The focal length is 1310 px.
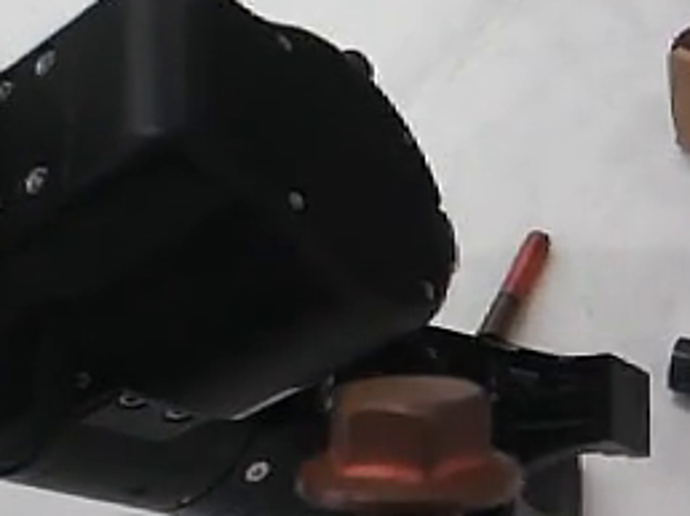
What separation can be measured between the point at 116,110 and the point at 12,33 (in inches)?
16.86

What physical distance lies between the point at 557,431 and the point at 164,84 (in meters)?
0.131

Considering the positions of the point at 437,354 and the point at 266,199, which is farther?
the point at 437,354

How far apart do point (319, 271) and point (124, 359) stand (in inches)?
1.63

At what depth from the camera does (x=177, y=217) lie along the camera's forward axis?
0.194 meters

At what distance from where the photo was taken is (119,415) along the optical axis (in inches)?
9.19

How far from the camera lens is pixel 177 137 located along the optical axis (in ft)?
0.606

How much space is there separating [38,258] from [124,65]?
0.108ft

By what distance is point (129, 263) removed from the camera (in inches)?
7.98

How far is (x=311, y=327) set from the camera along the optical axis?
210 mm

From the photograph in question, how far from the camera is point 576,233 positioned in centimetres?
43.9

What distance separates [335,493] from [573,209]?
35.3 centimetres

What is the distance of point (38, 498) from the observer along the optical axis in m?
0.448

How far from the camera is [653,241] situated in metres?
0.429

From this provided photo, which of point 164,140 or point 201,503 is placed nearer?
point 164,140

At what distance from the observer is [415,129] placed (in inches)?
19.16

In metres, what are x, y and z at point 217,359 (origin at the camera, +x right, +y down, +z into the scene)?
(-0.021, 0.017, 0.218)

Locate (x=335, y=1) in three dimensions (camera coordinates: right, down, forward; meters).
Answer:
(-0.004, -0.106, 0.547)

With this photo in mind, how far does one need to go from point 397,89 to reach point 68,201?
32.0 cm

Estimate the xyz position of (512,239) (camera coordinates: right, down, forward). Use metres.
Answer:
(0.057, -0.006, 0.446)
